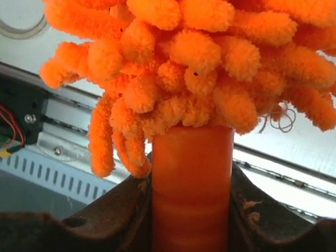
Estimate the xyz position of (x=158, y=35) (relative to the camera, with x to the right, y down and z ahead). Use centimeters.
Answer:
(-0.2, -2.3, 9.0)

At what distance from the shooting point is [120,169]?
41.2cm

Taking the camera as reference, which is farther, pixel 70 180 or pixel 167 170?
pixel 70 180

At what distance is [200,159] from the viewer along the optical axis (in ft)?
0.334

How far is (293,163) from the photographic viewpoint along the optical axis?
14.21 inches

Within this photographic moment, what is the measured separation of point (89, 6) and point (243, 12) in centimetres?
4.1

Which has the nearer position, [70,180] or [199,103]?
[199,103]

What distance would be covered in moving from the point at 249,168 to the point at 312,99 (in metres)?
0.283

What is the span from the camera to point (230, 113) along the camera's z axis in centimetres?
9.0

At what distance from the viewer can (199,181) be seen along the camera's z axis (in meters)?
0.103

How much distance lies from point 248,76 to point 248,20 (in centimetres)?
1.4

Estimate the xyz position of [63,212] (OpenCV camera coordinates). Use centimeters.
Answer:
(-13.0, 10.7, 44.7)

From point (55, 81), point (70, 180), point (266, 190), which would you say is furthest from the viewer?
point (70, 180)

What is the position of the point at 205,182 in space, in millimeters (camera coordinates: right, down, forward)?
(11, 17, 103)

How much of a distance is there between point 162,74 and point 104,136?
1.08 inches

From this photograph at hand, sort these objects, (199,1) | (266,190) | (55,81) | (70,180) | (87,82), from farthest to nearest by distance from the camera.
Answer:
(70,180) → (87,82) → (266,190) → (55,81) → (199,1)

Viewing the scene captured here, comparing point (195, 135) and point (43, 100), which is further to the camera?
point (43, 100)

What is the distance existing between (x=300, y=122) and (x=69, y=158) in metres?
0.269

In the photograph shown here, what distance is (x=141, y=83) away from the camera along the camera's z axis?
9.0cm

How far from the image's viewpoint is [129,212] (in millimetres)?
91

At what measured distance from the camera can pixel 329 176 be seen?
0.353 m

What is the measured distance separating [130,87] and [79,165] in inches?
13.96

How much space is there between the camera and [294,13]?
8.5cm
